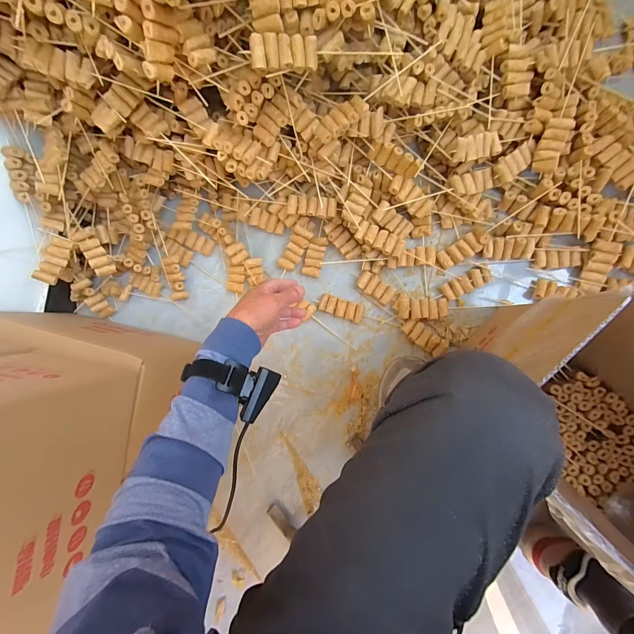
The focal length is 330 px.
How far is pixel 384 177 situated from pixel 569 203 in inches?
12.65

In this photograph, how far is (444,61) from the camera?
538mm

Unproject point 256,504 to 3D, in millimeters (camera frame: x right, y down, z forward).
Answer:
(-136, 423, 736)

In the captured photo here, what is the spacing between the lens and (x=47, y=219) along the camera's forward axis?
65.6 centimetres

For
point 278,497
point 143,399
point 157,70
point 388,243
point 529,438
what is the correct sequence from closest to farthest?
point 529,438 → point 157,70 → point 143,399 → point 388,243 → point 278,497

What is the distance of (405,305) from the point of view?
2.105ft

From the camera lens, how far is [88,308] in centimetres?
75.7

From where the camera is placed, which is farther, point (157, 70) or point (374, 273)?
point (374, 273)

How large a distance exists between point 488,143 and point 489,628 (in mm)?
936

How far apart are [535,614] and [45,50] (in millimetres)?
1293

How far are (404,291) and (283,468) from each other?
18.10 inches

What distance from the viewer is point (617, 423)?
56.2 cm

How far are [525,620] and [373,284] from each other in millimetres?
734

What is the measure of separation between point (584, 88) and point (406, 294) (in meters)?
0.447

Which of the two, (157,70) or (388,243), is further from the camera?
(388,243)

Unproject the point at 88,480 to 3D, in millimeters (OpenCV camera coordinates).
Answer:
(-306, 219, 437)

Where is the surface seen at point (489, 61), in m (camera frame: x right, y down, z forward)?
(0.293, -0.434, 0.555)

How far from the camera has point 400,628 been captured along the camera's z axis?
23.5 centimetres

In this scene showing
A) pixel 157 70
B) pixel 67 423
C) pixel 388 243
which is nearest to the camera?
pixel 67 423

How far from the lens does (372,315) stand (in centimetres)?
68.0

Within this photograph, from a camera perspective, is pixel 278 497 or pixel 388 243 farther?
pixel 278 497

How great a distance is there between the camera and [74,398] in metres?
0.402

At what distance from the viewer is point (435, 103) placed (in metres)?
0.541
